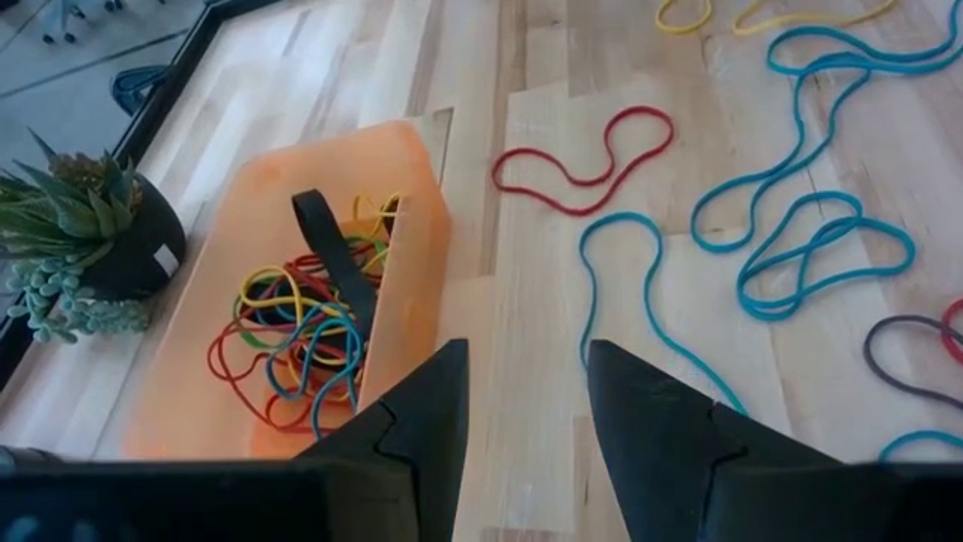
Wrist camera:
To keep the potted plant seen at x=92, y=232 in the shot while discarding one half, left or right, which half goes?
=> right
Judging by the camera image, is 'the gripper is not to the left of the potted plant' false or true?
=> true
